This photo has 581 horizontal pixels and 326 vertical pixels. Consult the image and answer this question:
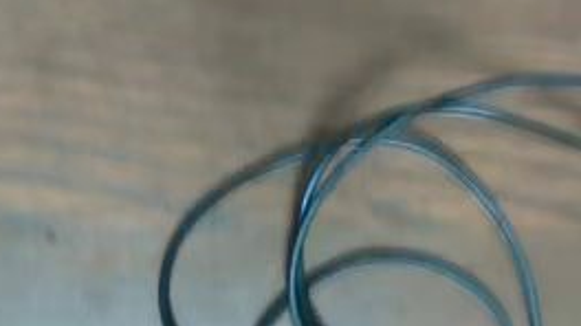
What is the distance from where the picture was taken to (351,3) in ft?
1.100

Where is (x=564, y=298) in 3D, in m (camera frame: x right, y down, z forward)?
(0.129, 0.064, 0.336)

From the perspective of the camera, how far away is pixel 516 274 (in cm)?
33.4

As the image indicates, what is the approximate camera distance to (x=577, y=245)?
1.114 ft

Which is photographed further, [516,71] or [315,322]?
[516,71]

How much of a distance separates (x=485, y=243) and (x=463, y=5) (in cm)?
11.4

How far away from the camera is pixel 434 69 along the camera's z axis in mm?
338

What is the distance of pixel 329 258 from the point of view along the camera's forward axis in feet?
1.059

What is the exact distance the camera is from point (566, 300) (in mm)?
336

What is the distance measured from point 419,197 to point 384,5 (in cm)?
9.2

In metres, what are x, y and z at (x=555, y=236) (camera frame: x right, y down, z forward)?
(0.126, 0.035, 0.338)

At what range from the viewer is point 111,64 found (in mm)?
318

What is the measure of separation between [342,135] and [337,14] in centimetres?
5.7

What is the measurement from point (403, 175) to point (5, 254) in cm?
17.7

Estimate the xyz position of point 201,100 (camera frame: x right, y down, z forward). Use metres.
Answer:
(-0.040, -0.028, 0.322)

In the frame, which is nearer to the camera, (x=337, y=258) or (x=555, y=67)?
(x=337, y=258)

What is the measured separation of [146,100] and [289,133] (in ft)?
0.215

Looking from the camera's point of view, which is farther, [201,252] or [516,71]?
[516,71]

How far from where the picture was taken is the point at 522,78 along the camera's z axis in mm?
343

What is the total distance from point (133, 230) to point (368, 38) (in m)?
0.138

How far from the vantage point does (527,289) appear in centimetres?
33.4
